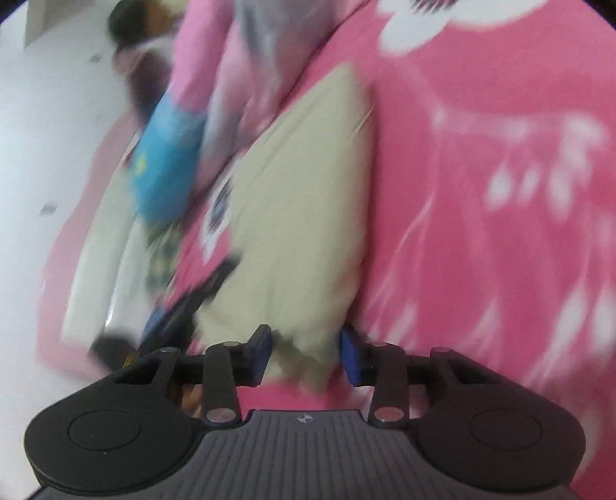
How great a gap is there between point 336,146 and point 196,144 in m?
0.488

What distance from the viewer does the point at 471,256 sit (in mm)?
112

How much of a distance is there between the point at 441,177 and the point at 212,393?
0.468 feet

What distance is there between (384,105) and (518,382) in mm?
205

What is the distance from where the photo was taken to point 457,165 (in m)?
0.128

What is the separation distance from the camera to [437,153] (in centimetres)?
14.1

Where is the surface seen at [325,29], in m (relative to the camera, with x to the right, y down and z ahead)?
(0.029, -0.343, 0.319)

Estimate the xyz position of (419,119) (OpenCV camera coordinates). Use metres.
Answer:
(0.074, -0.094, 0.160)

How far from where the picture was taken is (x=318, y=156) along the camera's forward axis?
174mm

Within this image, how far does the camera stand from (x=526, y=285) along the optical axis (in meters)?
0.086

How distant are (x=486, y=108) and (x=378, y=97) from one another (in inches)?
4.40

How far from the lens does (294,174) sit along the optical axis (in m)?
0.190

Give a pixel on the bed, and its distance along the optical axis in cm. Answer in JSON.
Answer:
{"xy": [481, 231], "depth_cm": 10.9}

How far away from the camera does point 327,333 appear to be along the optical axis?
0.419 feet

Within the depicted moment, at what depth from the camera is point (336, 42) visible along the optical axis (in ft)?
1.022

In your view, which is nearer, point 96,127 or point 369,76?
point 369,76

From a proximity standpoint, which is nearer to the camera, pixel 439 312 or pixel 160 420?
pixel 160 420

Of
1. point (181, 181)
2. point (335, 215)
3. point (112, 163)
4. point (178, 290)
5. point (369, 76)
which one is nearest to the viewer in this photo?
point (335, 215)
